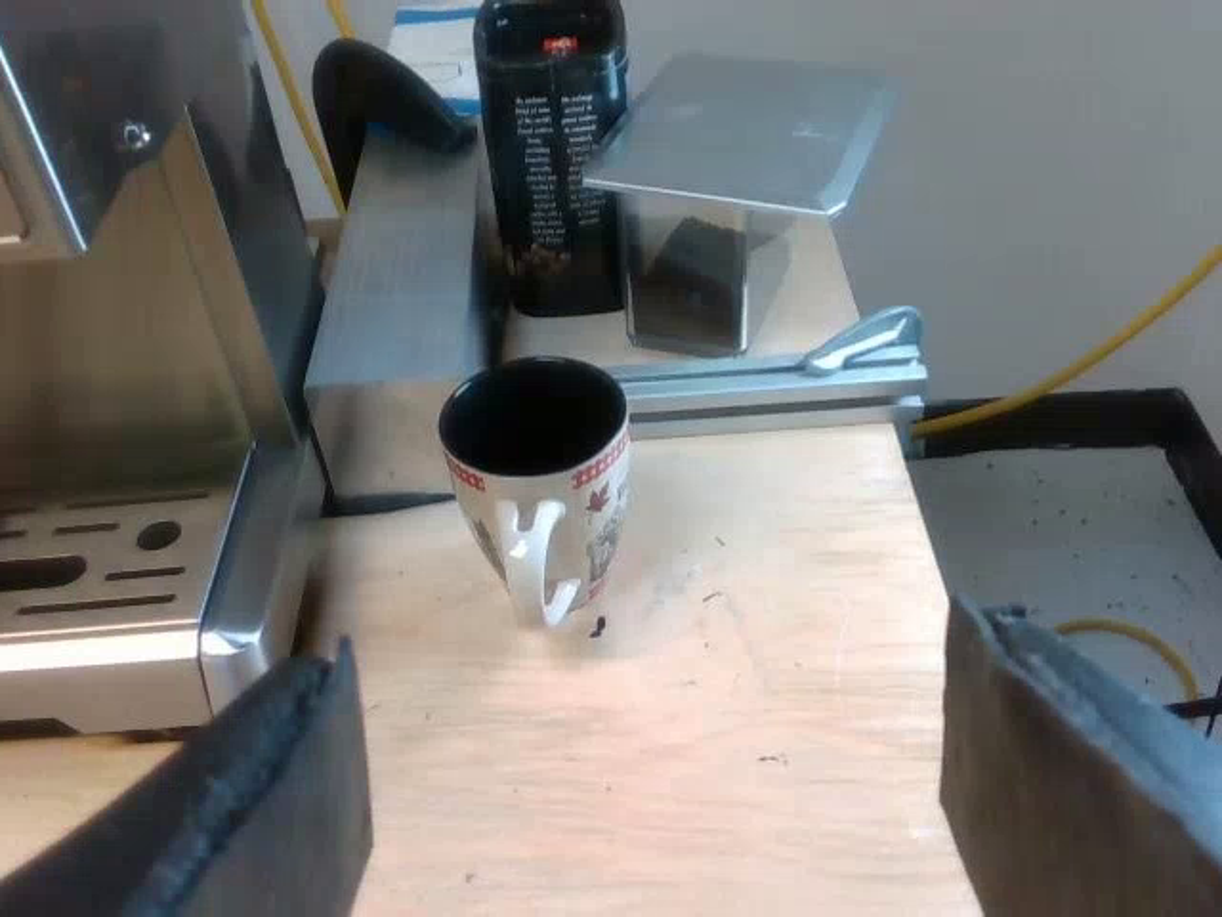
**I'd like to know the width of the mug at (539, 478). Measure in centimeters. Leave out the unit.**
7.5

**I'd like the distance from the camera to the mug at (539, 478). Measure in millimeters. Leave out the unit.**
471

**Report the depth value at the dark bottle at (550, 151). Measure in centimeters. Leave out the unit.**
64.1

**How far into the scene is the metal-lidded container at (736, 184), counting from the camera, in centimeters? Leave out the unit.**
59.9

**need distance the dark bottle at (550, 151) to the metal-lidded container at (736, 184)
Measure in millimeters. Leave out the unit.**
110

